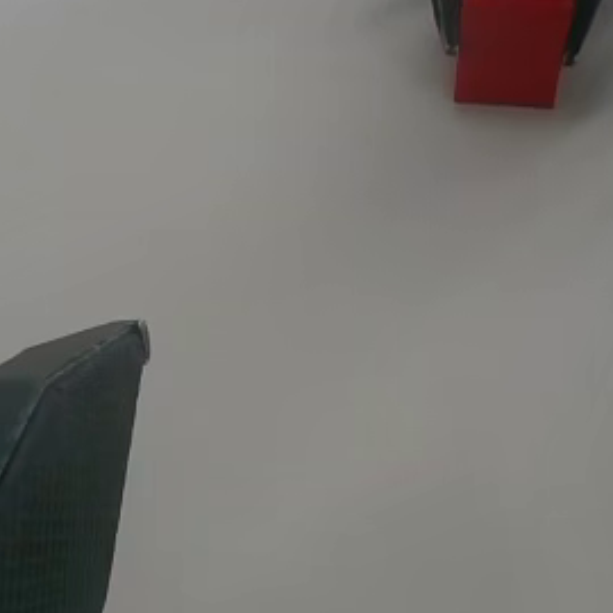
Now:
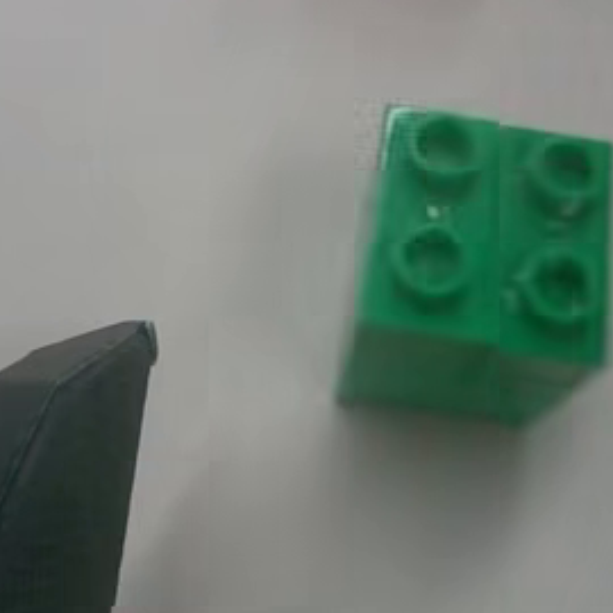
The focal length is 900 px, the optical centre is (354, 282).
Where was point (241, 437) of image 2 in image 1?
[379, 374]
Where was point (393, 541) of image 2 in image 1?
[476, 444]
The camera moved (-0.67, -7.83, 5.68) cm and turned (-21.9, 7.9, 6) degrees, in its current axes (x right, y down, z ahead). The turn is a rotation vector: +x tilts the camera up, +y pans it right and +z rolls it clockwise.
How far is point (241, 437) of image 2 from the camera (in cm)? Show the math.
Same point in image 1: (379, 374)
Lens distortion: small
With the camera's turn undone = (379, 374) rotated by (21.9, -7.9, -6) degrees = (243, 26)
Shift in y = 26 - 437 = -411 px
Pixels from centre = 26 - 282 = -256 px
Depth = (focal length × move down - pixels from centre × move ahead) / shift = (900 × (-7.83) - (-256) × 5.68) / (-411) = (-7047 - (-1454.08)) / (-411) = -5592.92 / (-411) = 13.6 cm
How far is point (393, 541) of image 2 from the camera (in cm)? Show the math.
Same point in image 1: (476, 444)
Lens distortion: small
With the camera's turn undone = (476, 444) rotated by (21.9, -7.9, -6) degrees = (348, 89)
Shift in y = 89 - 541 = -452 px
Pixels from centre = 89 - 282 = -193 px
Depth = (focal length × move down - pixels from centre × move ahead) / shift = (900 × (-7.83) - (-193) × 5.68) / (-452) = (-7047 - (-1096.24)) / (-452) = -5950.76 / (-452) = 13.2 cm
